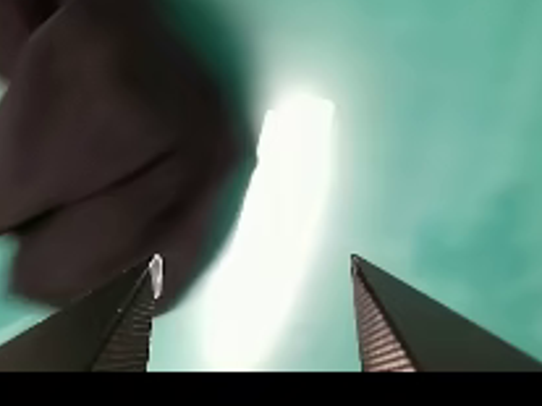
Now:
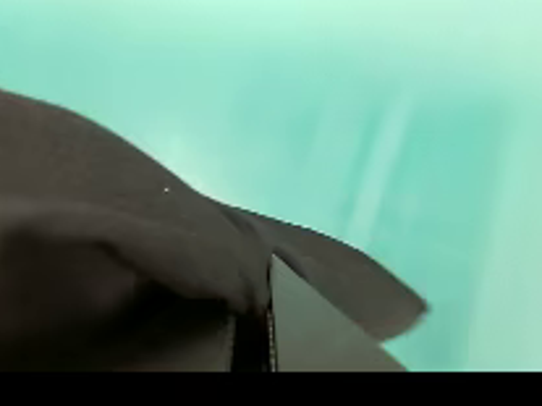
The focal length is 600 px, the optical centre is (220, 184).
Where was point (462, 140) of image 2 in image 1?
out of view
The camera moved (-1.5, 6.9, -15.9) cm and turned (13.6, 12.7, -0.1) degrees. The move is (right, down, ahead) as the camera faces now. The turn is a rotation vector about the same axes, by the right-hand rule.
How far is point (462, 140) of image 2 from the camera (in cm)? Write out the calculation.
Same point in image 1: out of view, so can't triangulate
Depth ≈ 55.0 cm
